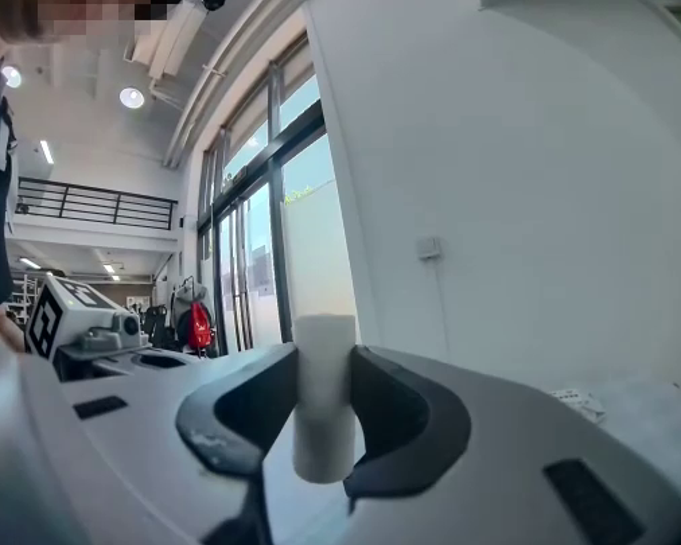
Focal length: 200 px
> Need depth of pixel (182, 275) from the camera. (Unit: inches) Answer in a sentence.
Along the camera's viewing axis, pixel (182, 275) is 123.2 inches out.
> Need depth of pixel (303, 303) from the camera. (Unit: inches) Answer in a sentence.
Along the camera's viewing axis, pixel (303, 303) is 66.2 inches out.
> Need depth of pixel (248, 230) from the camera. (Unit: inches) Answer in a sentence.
Along the camera's viewing axis, pixel (248, 230) is 87.9 inches out.
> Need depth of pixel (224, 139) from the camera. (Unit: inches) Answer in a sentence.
Along the camera's viewing axis, pixel (224, 139) is 116.0 inches out.
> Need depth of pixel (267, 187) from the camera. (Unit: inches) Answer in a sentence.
Along the camera's viewing axis, pixel (267, 187) is 79.4 inches out.
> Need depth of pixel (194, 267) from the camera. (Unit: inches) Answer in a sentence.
Along the camera's viewing axis, pixel (194, 267) is 128.1 inches out.
